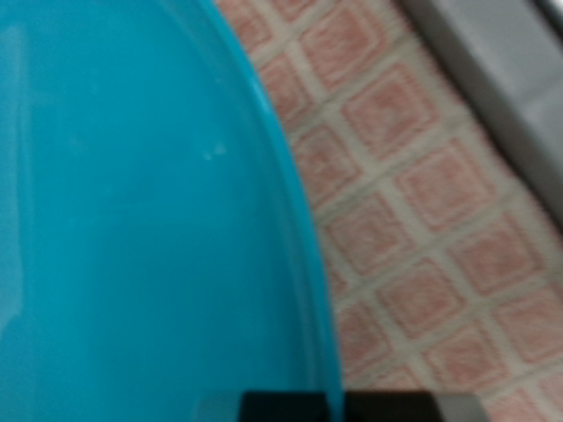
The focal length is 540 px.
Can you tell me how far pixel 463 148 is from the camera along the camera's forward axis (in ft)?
0.434

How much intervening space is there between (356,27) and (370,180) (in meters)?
0.038

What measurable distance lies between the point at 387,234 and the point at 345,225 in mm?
11

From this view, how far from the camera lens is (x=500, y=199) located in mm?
132

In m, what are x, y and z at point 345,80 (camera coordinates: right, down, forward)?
(0.014, -0.033, 0.136)

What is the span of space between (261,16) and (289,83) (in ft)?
0.061

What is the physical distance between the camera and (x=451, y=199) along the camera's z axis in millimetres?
135

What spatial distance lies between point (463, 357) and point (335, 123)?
7.1 cm

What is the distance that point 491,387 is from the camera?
14.6cm

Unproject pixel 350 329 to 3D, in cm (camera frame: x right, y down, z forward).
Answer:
(1.7, 3.3, 15.0)

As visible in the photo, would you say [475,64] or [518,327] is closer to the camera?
[475,64]

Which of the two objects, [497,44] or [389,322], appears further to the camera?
[389,322]

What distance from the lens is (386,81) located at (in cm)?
13.4

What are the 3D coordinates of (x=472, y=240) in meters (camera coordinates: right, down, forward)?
(0.046, 0.008, 0.137)

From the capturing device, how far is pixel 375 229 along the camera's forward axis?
0.466ft

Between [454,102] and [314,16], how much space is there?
41 mm

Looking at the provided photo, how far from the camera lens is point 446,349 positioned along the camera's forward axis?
146 millimetres

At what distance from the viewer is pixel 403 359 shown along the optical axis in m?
0.149

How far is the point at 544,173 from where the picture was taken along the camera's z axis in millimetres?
122

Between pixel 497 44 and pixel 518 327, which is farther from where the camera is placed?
pixel 518 327
